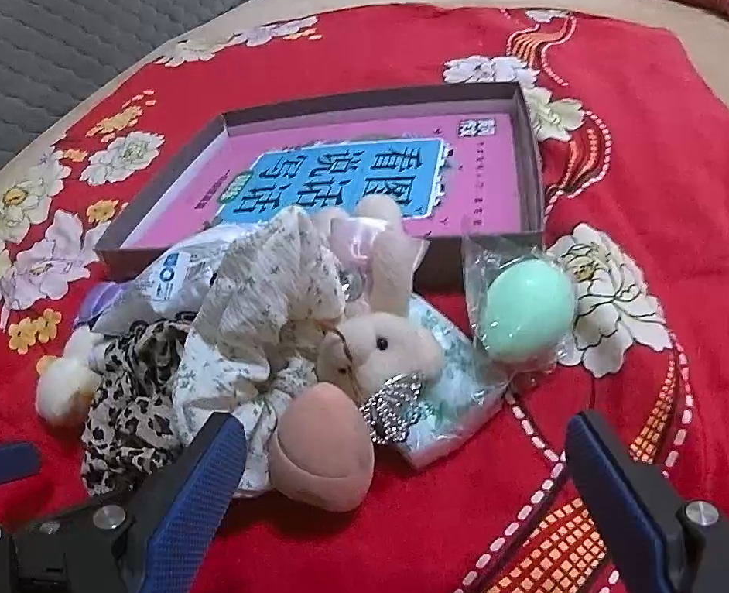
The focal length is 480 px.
> distance from the peach-coloured soft egg-shaped sponge at [321, 457] to the red floral plush blanket at [685, 213]?
(A) 8.9 centimeters
(B) 5.0 centimeters
(C) 15.8 centimeters
(D) 28.1 centimeters
D
> What depth would a depth sensor at the camera report for the peach-coloured soft egg-shaped sponge at [321, 457]?
(A) 15.6 centimeters
(B) 9.3 centimeters
(C) 5.5 centimeters
(D) 26.1 centimeters
A
> Report the point-to-point distance between the point at [27, 397] and the point at [665, 350].
(A) 36.6 centimeters
(B) 54.9 centimeters
(C) 24.4 centimeters
A
> which is nearer, the red floral plush blanket at [685, 213] or the point at [582, 396]
(A) the point at [582, 396]
(B) the red floral plush blanket at [685, 213]
A
> What is the depth separation between the point at [128, 438] and the point at [8, 194], the farther of the two?
(A) 83.4 centimeters
(B) 46.8 centimeters
(C) 26.3 centimeters
C
> The point at [27, 397] is how far from the camera?
(A) 48.8 centimeters
(B) 187.9 centimeters
(C) 95.8 centimeters
(D) 24.9 centimeters
D
> Estimate the camera's range to the point at [330, 290].
(A) 37.0 centimeters
(B) 17.3 centimeters
(C) 3.8 centimeters
(D) 8.1 centimeters
B
